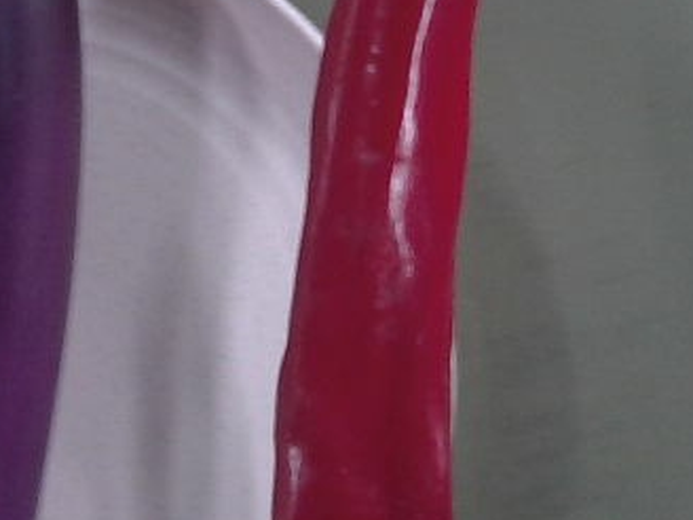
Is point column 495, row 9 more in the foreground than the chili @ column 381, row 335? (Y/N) N
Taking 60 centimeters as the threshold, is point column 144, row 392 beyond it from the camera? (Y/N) N
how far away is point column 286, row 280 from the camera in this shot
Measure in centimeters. 25.7 centimeters
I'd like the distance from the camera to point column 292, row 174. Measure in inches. 10.0 inches
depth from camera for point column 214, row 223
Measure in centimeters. 25.9 centimeters
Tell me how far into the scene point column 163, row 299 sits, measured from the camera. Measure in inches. 10.3 inches
